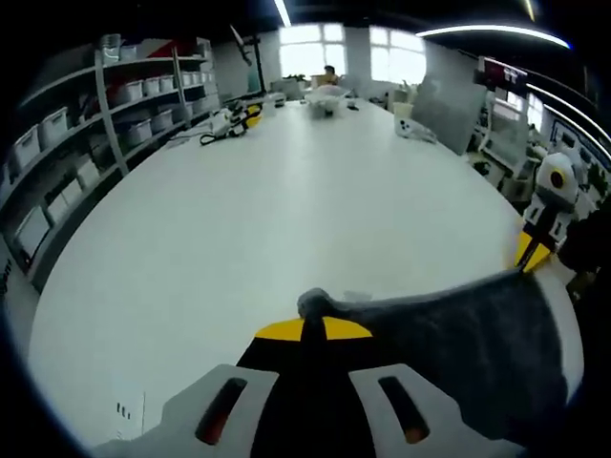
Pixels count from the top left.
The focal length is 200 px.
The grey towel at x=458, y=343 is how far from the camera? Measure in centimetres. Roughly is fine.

11 centimetres

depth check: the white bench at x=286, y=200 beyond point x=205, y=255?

yes

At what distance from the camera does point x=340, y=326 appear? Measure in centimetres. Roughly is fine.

10 centimetres

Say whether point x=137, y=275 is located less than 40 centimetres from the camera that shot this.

yes

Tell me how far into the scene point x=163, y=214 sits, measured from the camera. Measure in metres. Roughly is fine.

0.31 metres

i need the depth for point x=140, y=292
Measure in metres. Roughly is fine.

0.18 metres

